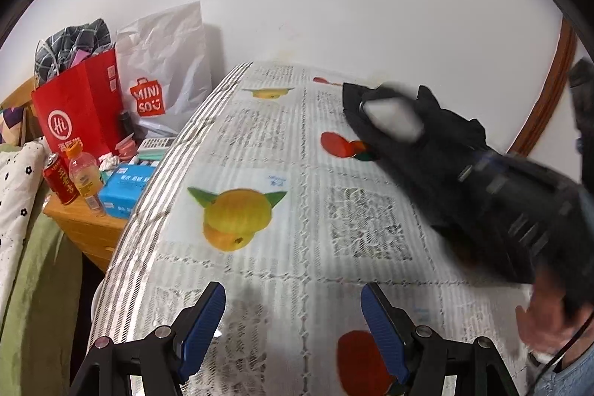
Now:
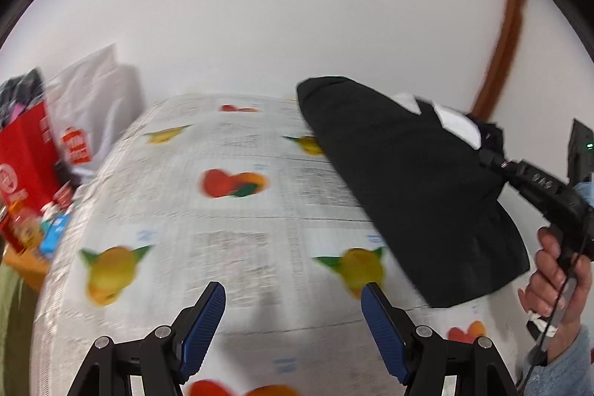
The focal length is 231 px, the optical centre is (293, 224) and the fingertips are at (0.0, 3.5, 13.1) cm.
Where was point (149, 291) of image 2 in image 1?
[288, 237]
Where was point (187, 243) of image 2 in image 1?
[322, 195]
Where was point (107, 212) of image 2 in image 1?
[218, 154]
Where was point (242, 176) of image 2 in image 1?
[359, 143]
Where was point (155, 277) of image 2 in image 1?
[293, 224]
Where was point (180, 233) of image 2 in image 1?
[313, 184]
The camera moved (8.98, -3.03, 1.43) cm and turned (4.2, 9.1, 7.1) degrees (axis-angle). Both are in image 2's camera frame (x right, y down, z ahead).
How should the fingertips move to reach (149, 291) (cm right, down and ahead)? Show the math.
In image 1: (288, 237)
Lens distortion: too large to triangulate
Depth: about 15.7 cm
Right of the camera: about -11.9 cm
Down from the camera: about 5.5 cm
From the fingertips = (right, down, depth) - fingertips = (-11.9, 5.5, 15.7) - (0.0, 3.5, 13.1) = (-11.9, 2.0, 2.6) cm
Between the fingers? no
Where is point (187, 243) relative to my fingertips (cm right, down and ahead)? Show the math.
In image 1: (322, 195)
Lens distortion: too large to triangulate
Depth: about 19.7 cm
Right of the camera: about -9.9 cm
Down from the camera: about 1.8 cm
From the fingertips = (right, down, depth) - fingertips = (-9.9, 1.8, 19.7) - (0.0, 3.5, 13.1) = (-9.9, -1.7, 6.6) cm
Between the fingers? no
